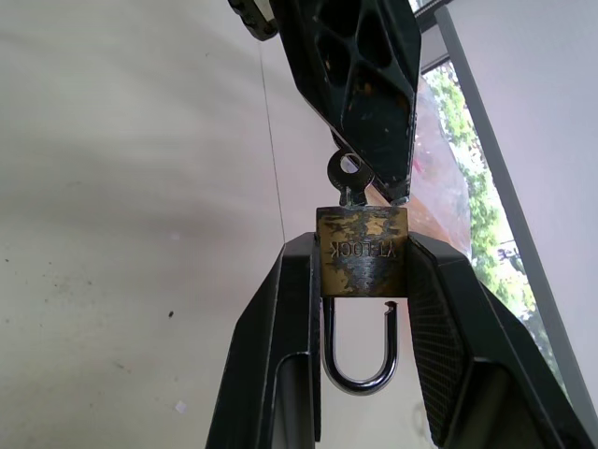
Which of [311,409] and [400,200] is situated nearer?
[311,409]

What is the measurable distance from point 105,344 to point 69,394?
0.025 metres

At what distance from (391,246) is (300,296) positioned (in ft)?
0.119

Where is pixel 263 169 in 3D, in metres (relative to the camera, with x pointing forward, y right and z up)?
(0.334, -0.028, 0.050)

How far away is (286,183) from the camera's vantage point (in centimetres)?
35.6

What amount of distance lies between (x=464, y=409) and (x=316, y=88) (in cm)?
7.1

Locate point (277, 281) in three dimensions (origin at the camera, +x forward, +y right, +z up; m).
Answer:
(0.073, -0.003, -0.011)

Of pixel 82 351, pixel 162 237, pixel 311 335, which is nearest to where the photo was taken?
pixel 311 335

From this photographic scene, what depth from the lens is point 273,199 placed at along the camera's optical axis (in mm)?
329

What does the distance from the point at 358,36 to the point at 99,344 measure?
0.173 metres

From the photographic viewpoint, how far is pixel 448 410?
6.3cm

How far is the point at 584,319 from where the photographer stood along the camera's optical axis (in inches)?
21.72

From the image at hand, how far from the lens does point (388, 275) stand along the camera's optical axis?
9.4 centimetres

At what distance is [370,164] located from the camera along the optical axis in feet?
0.331

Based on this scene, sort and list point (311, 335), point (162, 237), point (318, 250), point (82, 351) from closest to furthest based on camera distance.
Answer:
point (311, 335) < point (318, 250) < point (82, 351) < point (162, 237)

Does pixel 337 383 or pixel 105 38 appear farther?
pixel 105 38

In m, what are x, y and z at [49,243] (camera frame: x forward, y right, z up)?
(0.175, -0.118, -0.009)

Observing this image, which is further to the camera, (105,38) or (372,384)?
(105,38)

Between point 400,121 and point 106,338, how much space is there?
0.166 m

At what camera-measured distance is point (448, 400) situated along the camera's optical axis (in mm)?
62

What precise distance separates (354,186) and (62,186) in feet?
0.530

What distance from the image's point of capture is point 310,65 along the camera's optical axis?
82 mm

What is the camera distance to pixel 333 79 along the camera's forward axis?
0.272 feet
